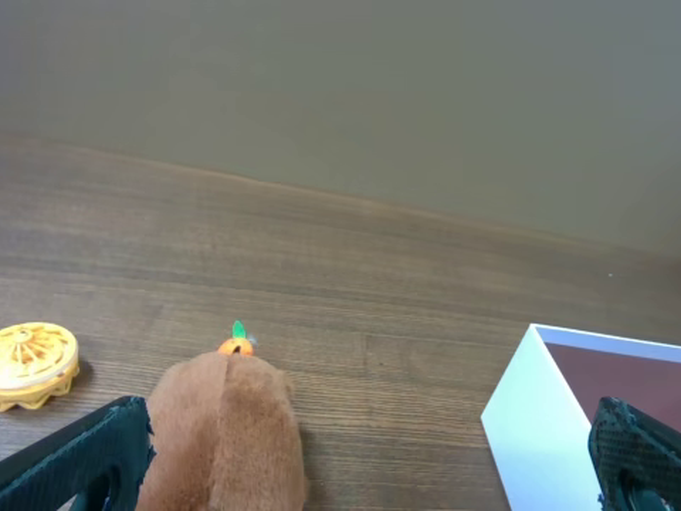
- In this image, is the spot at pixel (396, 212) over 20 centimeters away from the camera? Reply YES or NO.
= YES
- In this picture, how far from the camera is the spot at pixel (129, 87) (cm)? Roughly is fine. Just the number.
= 55
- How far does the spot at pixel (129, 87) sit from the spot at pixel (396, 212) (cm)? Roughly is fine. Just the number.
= 35
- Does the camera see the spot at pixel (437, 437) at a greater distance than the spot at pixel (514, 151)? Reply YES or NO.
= NO
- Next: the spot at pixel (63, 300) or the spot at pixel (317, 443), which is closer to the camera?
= spot at pixel (317, 443)
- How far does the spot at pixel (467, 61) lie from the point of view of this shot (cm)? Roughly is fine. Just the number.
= 53
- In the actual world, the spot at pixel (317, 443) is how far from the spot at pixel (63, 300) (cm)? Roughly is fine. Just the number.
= 21
